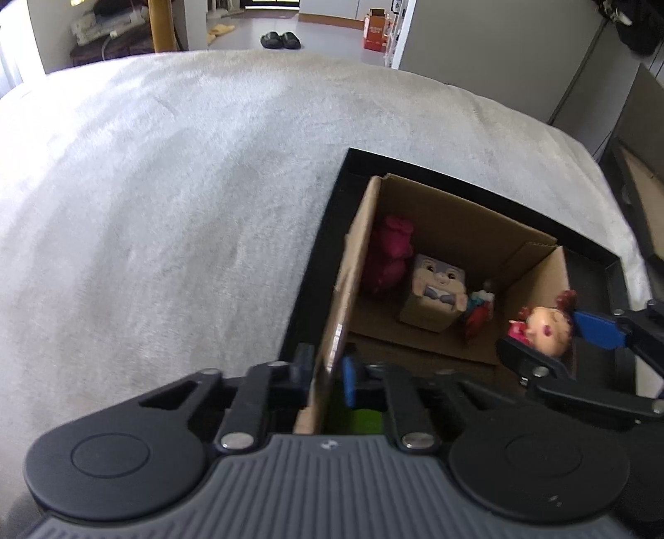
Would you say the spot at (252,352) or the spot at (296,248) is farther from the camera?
the spot at (296,248)
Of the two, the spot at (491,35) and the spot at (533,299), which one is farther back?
the spot at (491,35)
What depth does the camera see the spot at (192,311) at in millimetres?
around 222 millimetres
